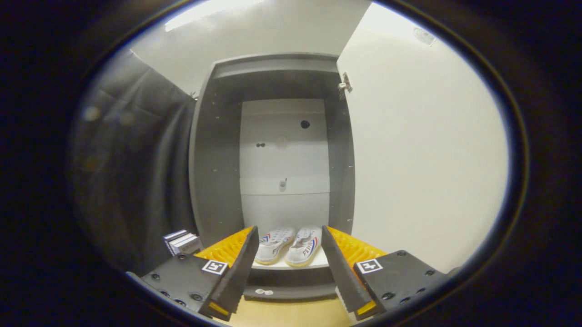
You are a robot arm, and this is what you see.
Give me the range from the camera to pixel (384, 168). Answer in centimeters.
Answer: 20.5 cm
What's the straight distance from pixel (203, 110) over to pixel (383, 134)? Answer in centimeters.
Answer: 35.3 cm
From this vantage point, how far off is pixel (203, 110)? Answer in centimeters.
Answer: 25.5 cm
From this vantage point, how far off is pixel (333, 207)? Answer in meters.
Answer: 0.481 m
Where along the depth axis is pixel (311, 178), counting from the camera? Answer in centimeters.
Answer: 55.0 cm
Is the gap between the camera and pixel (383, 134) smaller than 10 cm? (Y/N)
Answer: N
